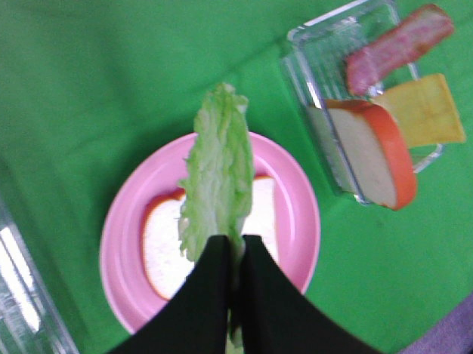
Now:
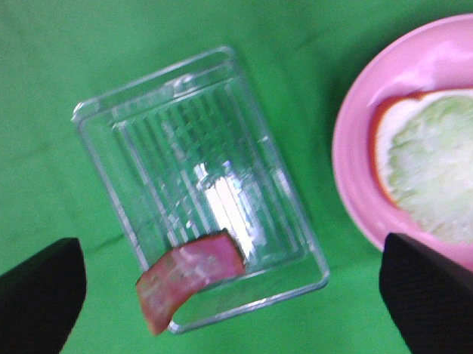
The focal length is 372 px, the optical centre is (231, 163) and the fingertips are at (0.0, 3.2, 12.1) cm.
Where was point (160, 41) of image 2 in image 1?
out of view
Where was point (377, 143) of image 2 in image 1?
[145, 242]
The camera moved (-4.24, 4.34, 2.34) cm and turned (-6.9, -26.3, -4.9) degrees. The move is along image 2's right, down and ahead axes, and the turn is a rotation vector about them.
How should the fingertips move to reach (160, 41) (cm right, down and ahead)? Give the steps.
In image 1: out of view, so can't triangulate
Depth ≈ 31.9 cm
Right of the camera = (x - centre x) × depth / focal length = (160 - 231) × 31.9 / 372 = -6.1 cm
Down from the camera = (y - centre y) × depth / focal length = (41 - 163) × 31.9 / 372 = -10.5 cm
From the fingertips = (right, down, depth) - fingertips = (-6.1, -10.5, 31.9) - (0.0, 3.2, 12.1) = (-6.1, -13.7, 19.8) cm
Between the fingers? no
